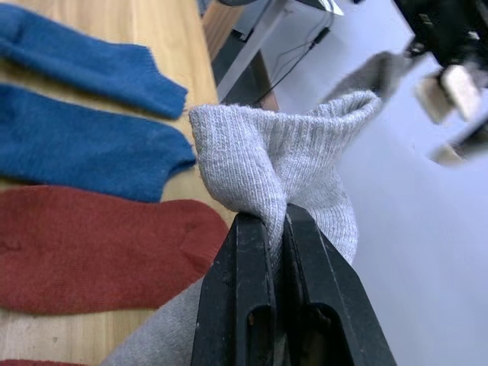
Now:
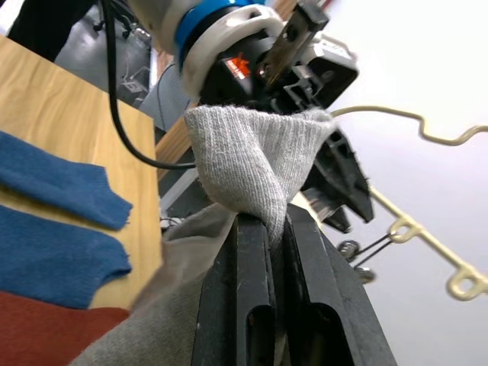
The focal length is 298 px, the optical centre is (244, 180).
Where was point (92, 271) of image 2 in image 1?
[157, 163]
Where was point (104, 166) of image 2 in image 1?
[148, 46]
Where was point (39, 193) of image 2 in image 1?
[83, 81]
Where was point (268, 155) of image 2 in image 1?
moved
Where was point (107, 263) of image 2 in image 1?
[170, 154]
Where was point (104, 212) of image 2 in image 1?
[158, 99]
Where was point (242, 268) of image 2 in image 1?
on the gripper
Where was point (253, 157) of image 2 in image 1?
moved
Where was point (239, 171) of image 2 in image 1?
moved
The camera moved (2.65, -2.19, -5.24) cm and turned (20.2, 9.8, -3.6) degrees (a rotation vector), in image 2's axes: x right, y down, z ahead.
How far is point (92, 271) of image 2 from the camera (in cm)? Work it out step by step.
Same point in image 1: (157, 163)
Lens distortion: small
Corrected for the turn = (157, 163) rotated by (-20.2, -9.8, 3.6) degrees = (91, 266)
Shift in y = 266 - 271 = -5 px, too small to triangulate
Depth by eye ≈ 29.6 cm
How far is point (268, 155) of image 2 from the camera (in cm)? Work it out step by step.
Same point in image 1: it moved, so can't triangulate
Depth by eye ≈ 10.0 cm
